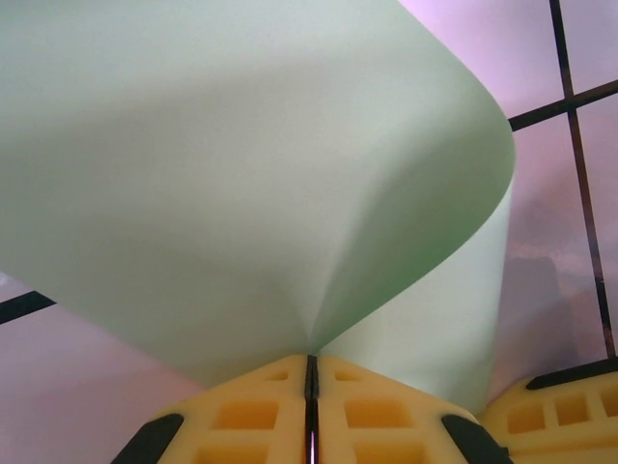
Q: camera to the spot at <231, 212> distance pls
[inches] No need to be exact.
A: about 3 inches
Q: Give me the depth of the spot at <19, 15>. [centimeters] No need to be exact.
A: about 7 centimeters
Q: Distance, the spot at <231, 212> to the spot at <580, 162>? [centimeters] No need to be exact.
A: about 11 centimeters
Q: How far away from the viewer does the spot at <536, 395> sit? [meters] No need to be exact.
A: about 0.11 meters
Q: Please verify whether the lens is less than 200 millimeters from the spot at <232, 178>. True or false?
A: true
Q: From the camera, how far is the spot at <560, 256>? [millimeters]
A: about 120 millimeters
